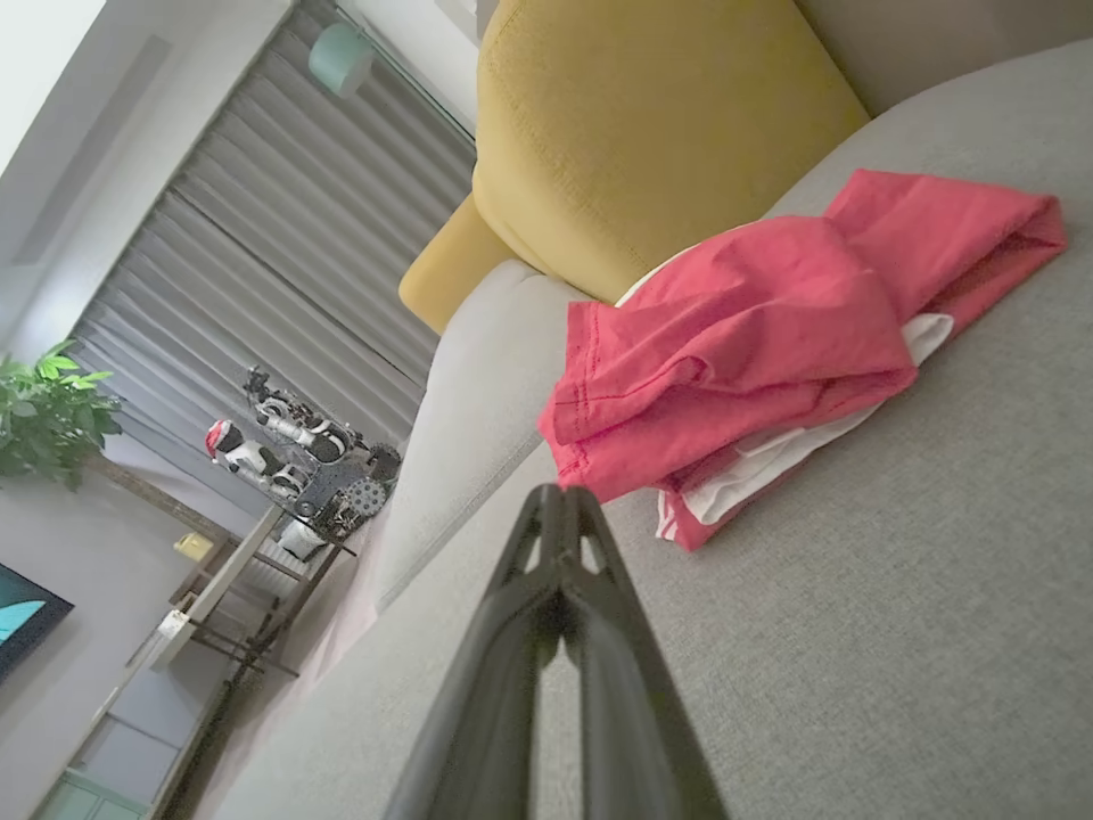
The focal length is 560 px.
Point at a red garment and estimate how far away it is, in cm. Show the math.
Pixel: (750, 349)
Endpoints: (544, 435), (1056, 200)
Span in pixels = √((1056 − 544)² + (435 − 200)²) = 563 px
True span ≈ 22.4 cm
Depth = focal length × true span / span in pixels = 560 × 22.4 / 563 = 22.3 cm
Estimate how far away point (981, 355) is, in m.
0.212
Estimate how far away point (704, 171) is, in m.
0.578
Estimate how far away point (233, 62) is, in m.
3.046
